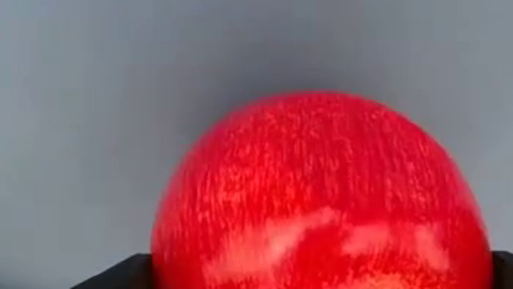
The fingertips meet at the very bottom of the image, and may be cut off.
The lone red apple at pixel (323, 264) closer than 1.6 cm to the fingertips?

no

